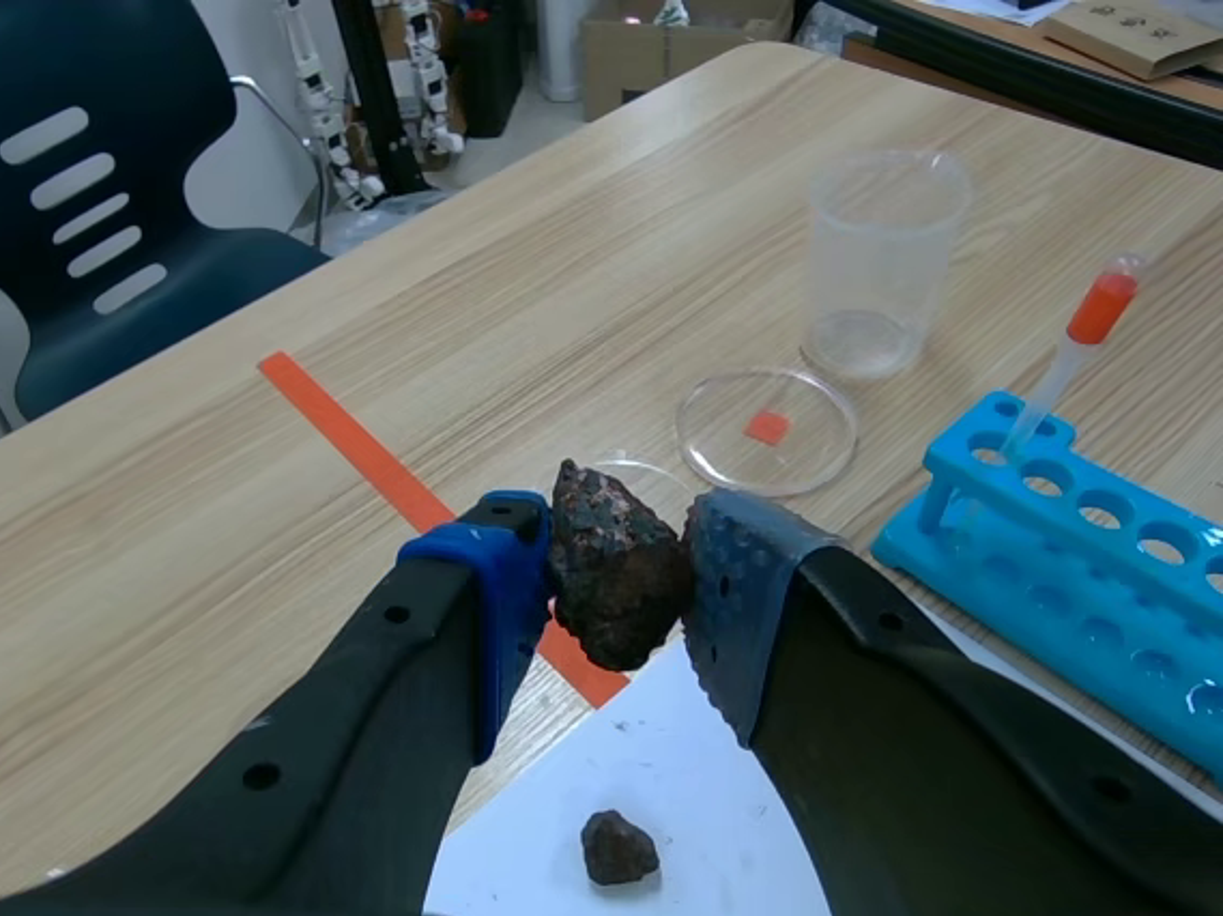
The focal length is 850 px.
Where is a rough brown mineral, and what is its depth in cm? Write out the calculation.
Pixel: (617, 560)
Opposite edges: (551, 565), (688, 565)
Size in the image = 688 - 551 = 137 px
Actual size ~ 2.3 cm
Distance = focal length * actual size / size in the image = 850 * 2.3 / 137 = 14.3 cm
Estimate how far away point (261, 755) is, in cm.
7.9
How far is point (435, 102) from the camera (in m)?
2.054
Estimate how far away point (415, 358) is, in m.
0.517
